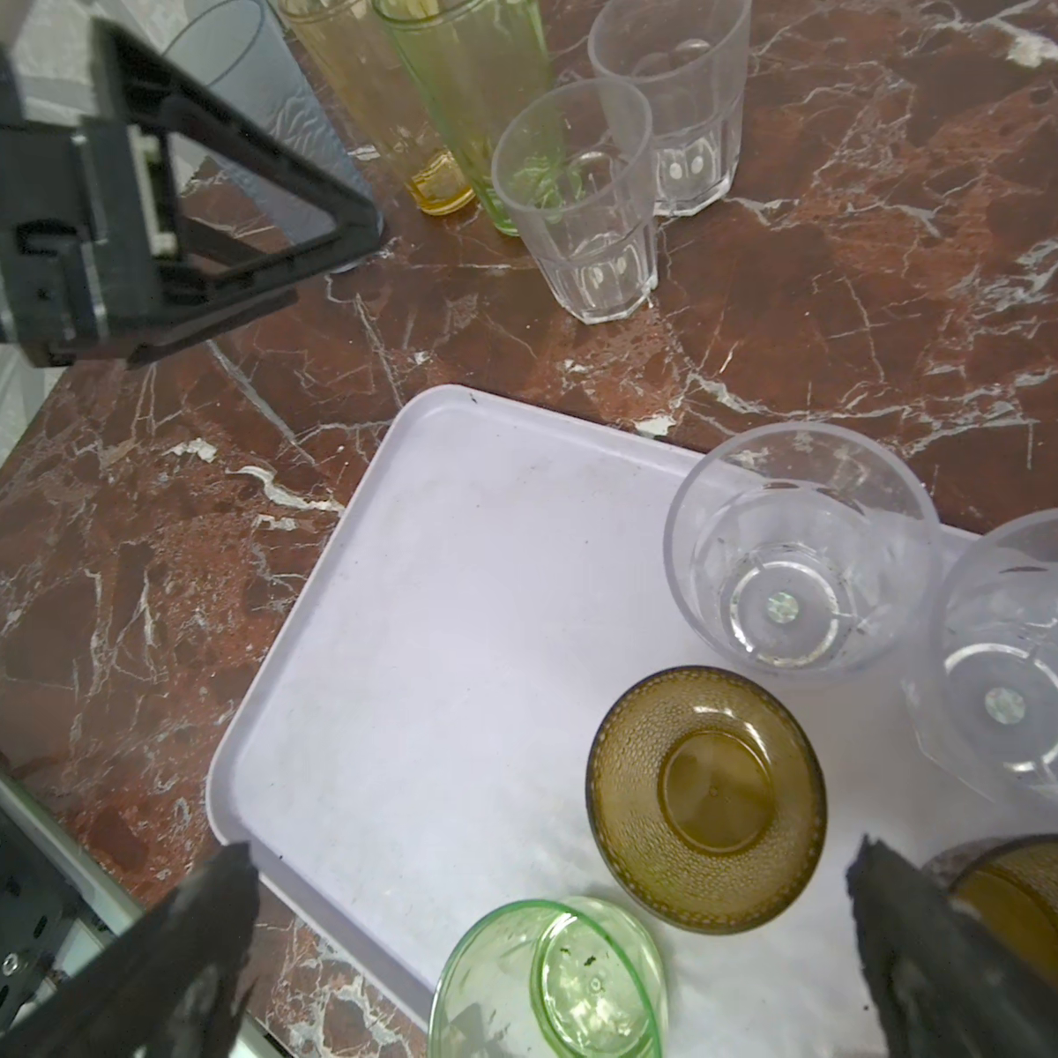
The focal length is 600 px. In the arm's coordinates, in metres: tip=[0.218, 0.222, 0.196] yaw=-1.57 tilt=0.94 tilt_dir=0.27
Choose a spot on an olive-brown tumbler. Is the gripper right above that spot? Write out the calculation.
Olive-brown tumbler: pixel (707, 805)
Where the gripper would land: (684, 840)
Gap right in the image ≈ 0.010 m
Gap up in the image ≈ 0.013 m
Image right, in the arm's axes = (cos(yaw), sin(yaw)) = (cos(-1.57), sin(-1.57)) = (0.001, -1.000)
Image up, in the arm's axes = (-sin(yaw), cos(yaw)) = (1.000, 0.001)
Move = gap right · image right + gap up · image up = 0.010 · (0.001, -1.000) + 0.013 · (1.000, 0.001) = (0.013, -0.010) m
Target = tip + move = (0.218, 0.222) + (0.013, -0.010) = (0.231, 0.212) m
Length of the move = √(0.013² + (-0.010)²) = 0.016 m
Lined up (within 0.02 m)? 0.016 < 0.02, so yes
